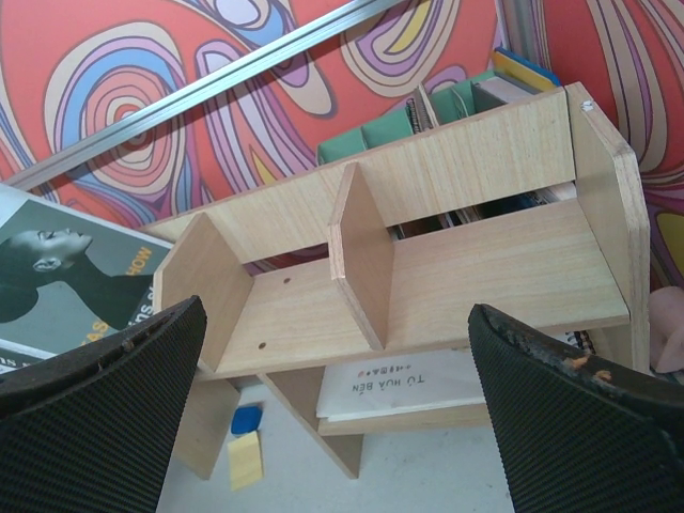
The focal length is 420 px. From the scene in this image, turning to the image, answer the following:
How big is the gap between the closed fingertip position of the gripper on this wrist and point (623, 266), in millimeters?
231

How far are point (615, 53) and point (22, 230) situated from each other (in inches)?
25.29

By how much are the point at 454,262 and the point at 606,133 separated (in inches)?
6.57

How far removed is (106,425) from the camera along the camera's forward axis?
88mm

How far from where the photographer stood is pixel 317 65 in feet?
2.20

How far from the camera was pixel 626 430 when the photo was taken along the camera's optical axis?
2.73 inches

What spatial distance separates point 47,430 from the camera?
0.230 ft

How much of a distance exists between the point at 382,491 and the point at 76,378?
1.726ft

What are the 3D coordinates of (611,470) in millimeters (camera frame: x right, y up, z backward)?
(47, -36, -73)

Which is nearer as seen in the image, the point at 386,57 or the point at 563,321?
the point at 563,321

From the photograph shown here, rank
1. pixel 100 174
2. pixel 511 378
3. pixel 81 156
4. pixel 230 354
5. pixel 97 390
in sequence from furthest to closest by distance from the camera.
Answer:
pixel 100 174 > pixel 81 156 > pixel 230 354 > pixel 511 378 > pixel 97 390

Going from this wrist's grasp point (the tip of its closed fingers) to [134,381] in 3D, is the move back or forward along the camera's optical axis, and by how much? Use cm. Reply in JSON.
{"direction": "back", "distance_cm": 5.1}

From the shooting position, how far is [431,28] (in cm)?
64.0

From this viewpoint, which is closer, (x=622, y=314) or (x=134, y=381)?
(x=134, y=381)

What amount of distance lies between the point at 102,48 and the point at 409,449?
735mm

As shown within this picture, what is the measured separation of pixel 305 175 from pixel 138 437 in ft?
1.11

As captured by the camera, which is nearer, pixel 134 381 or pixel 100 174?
pixel 134 381

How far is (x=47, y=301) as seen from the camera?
0.40 metres

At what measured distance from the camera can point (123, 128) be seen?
659mm

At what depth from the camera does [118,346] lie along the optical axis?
9.6cm

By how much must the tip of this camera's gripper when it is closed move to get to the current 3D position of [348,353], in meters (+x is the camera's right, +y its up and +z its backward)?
(0.009, -0.064, -0.223)

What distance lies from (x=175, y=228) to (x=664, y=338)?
0.56 metres

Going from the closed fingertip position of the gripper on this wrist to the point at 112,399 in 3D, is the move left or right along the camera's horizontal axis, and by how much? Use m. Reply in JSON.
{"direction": "left", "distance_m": 0.047}

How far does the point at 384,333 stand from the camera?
0.36 m

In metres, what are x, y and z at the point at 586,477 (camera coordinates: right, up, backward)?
(0.047, -0.041, -0.080)

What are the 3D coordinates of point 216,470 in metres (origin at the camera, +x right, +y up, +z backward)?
(-0.192, -0.324, -0.649)

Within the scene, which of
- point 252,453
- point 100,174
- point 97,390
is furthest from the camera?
point 100,174
